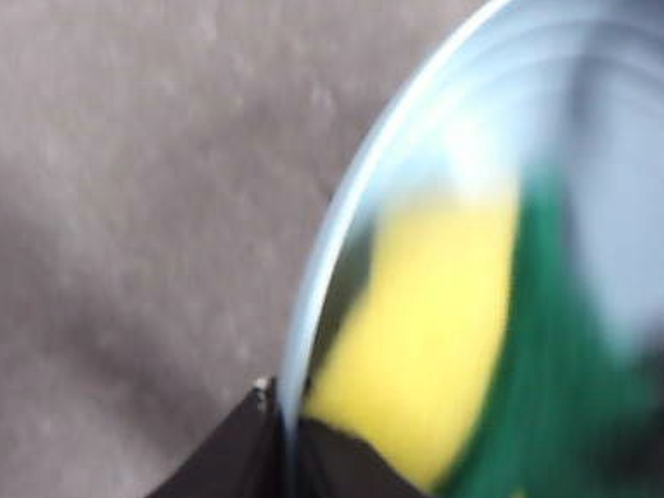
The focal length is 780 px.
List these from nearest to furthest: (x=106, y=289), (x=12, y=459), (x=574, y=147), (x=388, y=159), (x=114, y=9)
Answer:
(x=388, y=159) < (x=574, y=147) < (x=12, y=459) < (x=106, y=289) < (x=114, y=9)

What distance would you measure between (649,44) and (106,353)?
0.225 m

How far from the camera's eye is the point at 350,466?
0.324ft

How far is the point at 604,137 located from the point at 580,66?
2.0cm

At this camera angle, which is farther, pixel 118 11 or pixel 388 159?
pixel 118 11

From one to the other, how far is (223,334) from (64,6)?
0.581 ft

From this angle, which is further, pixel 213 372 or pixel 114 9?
pixel 114 9

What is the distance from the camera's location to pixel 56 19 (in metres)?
0.364

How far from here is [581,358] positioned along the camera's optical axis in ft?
0.610

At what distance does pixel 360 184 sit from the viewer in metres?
0.132

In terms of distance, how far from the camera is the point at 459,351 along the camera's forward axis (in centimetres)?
16.6

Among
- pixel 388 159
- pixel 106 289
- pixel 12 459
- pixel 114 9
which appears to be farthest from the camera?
pixel 114 9

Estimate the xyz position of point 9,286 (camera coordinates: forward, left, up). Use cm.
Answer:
(30.9, 13.0, -1.5)

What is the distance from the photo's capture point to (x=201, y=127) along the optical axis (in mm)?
367

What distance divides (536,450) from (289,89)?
25.8 centimetres

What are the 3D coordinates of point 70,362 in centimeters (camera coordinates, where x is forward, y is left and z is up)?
(30.6, 10.4, -4.5)

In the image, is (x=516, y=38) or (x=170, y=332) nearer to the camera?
(x=516, y=38)

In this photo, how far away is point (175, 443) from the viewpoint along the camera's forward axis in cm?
30.8

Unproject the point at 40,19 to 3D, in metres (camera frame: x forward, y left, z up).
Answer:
(0.362, 0.137, 0.108)

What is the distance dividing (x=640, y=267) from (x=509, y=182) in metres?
0.047

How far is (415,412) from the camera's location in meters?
0.157

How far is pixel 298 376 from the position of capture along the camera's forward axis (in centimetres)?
12.0

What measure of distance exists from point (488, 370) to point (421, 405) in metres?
0.021
